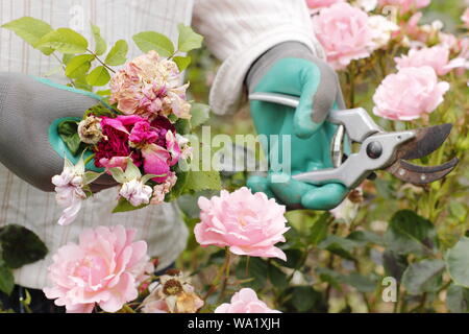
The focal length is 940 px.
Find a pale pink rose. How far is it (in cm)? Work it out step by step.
Location: (98, 270)
Edge pixels: (46, 295), (146, 246)
Span in the image = sqrt((146 - 46)**2 + (295 - 246)**2) = 111 px
Real span ~ 8.8 cm
Distance = focal length * real span / span in the image = 940 * 8.8 / 111 = 74.5 cm
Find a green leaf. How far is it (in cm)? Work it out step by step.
Location: (410, 234)
Edge pixels: (388, 229), (437, 239)
Span in the image = sqrt((437 - 388)**2 + (239 - 229)**2) = 50 px
Real span ~ 5.1 cm
Distance = focal length * real span / span in the image = 940 * 5.1 / 50 = 95.9 cm
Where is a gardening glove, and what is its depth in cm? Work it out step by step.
Location: (296, 123)
Edge pixels: (288, 42), (304, 207)
Span in the image = sqrt((304 - 288)**2 + (207 - 42)**2) = 166 px
Real span ~ 15.4 cm
Distance = focal length * real span / span in the image = 940 * 15.4 / 166 = 87.2 cm
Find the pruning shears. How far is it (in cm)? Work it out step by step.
Location: (372, 147)
Edge pixels: (249, 97), (455, 164)
Span in the image = sqrt((455 - 249)**2 + (164 - 97)**2) = 217 px
Real span ~ 19.1 cm
Distance = focal length * real span / span in the image = 940 * 19.1 / 217 = 82.7 cm
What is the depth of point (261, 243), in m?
0.725
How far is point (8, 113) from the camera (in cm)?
69.8
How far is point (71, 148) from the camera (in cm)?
70.6
